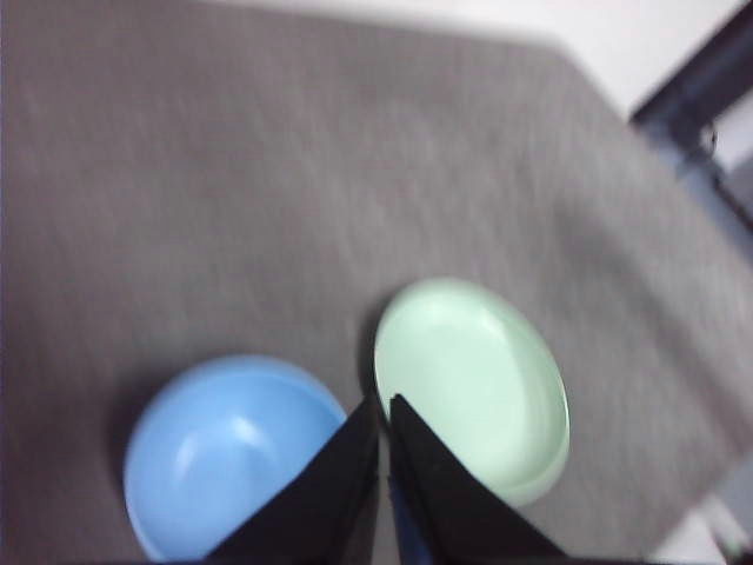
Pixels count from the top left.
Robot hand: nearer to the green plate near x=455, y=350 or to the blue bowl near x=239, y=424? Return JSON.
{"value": "blue bowl"}

